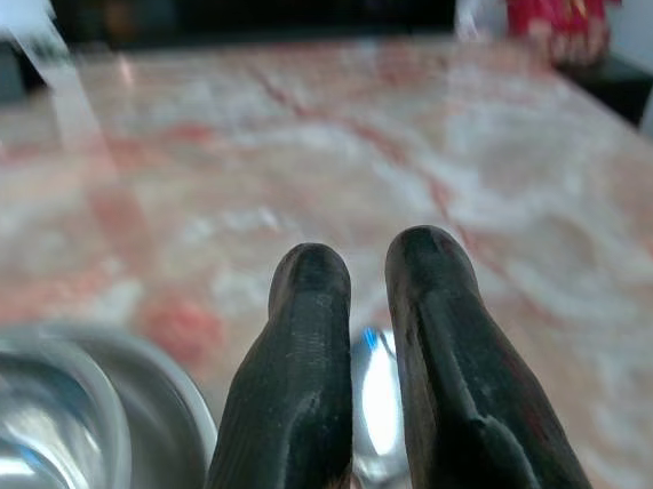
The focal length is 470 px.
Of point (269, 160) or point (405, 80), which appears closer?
point (269, 160)

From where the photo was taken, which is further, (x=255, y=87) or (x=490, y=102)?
(x=255, y=87)

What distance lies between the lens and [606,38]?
3.639 ft

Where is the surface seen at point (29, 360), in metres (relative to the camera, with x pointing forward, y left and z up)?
(0.157, 0.100, -0.039)

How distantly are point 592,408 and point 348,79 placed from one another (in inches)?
18.62

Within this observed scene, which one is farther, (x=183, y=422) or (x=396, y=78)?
(x=396, y=78)

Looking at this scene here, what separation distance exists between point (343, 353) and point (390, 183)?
0.933ft

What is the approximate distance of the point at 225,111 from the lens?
0.490 metres

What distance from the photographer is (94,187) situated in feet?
1.191

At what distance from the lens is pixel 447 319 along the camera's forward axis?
0.225 feet

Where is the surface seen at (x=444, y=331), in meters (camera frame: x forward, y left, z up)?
(0.067, -0.017, -0.013)

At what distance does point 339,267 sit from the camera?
0.317 ft

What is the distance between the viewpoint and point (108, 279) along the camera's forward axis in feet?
0.876

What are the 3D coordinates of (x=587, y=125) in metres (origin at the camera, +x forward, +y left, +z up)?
(0.415, -0.240, 0.110)

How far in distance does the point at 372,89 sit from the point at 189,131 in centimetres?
21.2

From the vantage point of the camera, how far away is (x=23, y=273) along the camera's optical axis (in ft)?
0.906

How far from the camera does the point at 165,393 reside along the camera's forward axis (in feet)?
0.542

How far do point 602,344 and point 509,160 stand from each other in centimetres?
19.3

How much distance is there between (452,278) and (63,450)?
138 millimetres

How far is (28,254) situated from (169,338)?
0.448ft

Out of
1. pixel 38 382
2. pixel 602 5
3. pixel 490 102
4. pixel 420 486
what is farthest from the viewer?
pixel 602 5

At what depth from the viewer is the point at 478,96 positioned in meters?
0.488

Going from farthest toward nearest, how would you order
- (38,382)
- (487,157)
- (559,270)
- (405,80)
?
1. (405,80)
2. (487,157)
3. (559,270)
4. (38,382)
